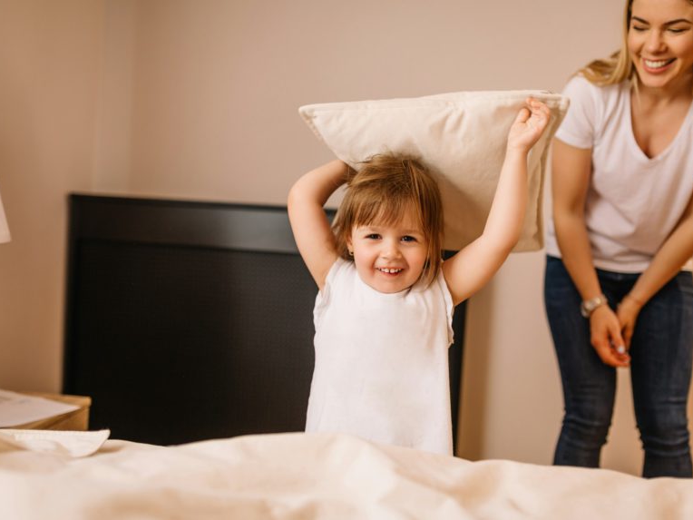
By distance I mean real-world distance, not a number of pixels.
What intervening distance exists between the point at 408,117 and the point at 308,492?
2.08 ft

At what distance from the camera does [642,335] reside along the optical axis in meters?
1.49

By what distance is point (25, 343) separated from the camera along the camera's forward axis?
6.23 feet

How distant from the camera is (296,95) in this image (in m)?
2.05

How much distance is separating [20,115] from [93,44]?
40 centimetres

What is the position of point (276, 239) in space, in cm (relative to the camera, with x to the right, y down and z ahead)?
(-18, -5, 184)

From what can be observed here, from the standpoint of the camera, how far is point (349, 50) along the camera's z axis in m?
2.02

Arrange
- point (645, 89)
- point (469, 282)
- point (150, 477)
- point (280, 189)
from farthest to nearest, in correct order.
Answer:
point (280, 189) → point (645, 89) → point (469, 282) → point (150, 477)

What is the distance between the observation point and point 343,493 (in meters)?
0.73

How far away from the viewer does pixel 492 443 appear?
2.07 m

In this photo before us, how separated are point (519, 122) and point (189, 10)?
1.31 m

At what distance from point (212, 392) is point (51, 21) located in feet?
3.41

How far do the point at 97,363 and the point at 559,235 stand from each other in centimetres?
124

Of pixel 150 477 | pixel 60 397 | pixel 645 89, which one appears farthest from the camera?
pixel 60 397

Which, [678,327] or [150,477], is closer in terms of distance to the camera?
[150,477]

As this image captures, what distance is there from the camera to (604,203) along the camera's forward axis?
1.49 meters

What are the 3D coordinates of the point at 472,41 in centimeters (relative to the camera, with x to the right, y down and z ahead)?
(34, -59, 195)

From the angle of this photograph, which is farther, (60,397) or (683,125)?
(60,397)

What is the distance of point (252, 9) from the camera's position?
81.4 inches

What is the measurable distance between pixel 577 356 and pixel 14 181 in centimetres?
137

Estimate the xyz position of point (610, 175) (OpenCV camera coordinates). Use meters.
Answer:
(0.53, -0.17, 1.44)

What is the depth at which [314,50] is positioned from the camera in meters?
2.04

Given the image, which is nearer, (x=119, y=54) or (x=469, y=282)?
(x=469, y=282)
